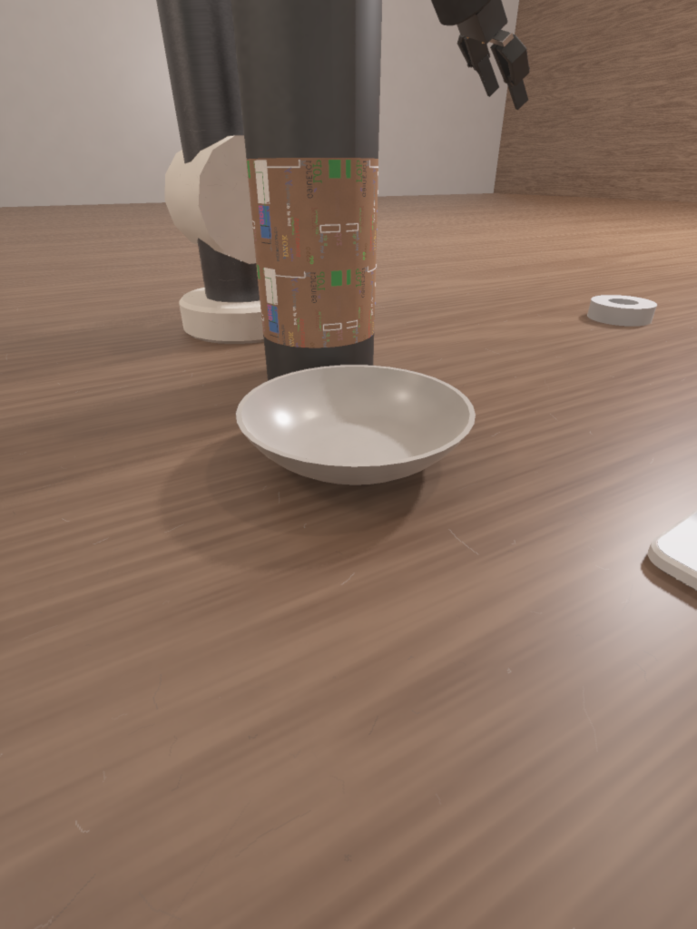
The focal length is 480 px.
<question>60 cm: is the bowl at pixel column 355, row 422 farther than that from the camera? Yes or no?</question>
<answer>No.</answer>
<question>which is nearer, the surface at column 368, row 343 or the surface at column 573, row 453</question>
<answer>The surface at column 573, row 453.</answer>
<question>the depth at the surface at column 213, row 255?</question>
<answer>47 cm.</answer>
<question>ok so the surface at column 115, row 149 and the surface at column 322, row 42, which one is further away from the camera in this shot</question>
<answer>The surface at column 115, row 149.</answer>
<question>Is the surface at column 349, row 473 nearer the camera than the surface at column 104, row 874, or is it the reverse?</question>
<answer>The surface at column 104, row 874.</answer>
